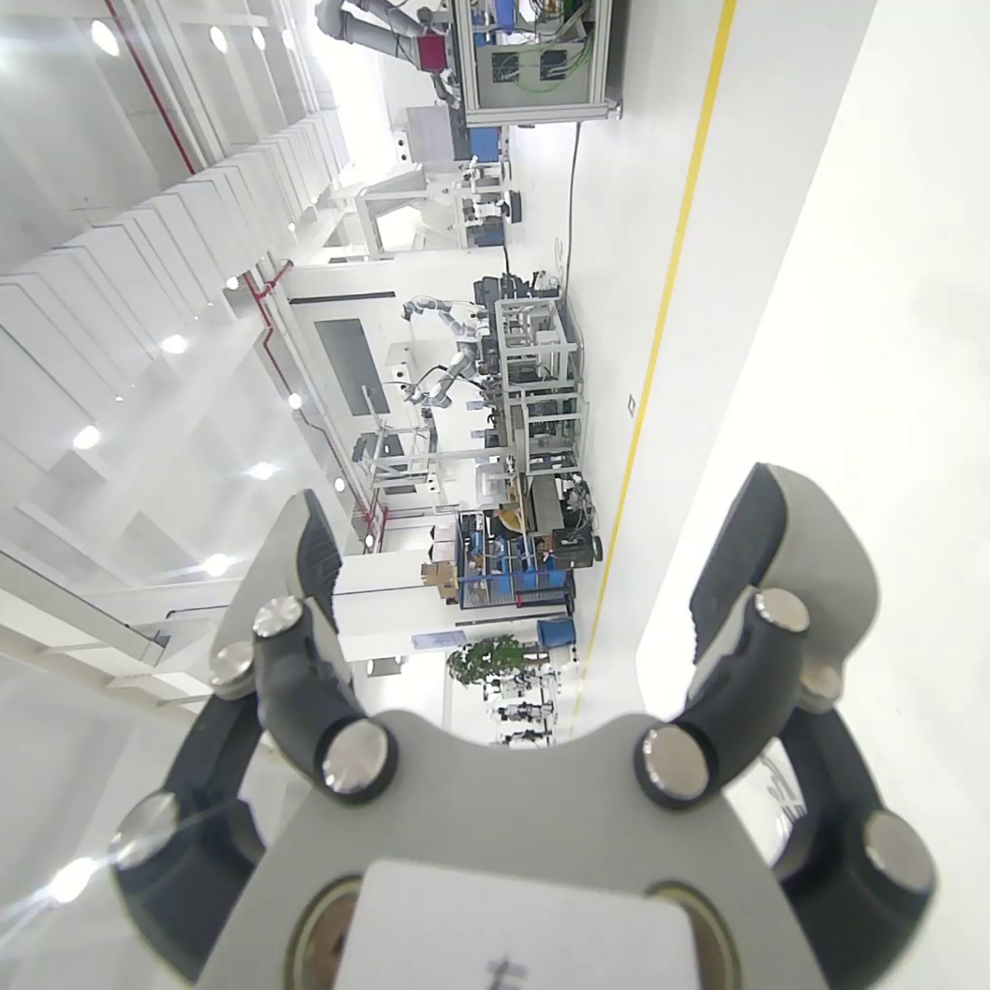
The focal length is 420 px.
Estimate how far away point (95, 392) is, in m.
3.910
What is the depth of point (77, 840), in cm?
377.0
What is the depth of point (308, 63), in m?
5.549
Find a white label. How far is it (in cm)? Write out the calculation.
Pixel: (427, 926)
Endpoints: (352, 924), (689, 924)
Span in pixels = 689 - 352 = 337 px
True span ~ 3.5 cm
Distance from the camera = focal length * true span / span in pixels = 420 * 3.5 / 337 = 4.4 cm
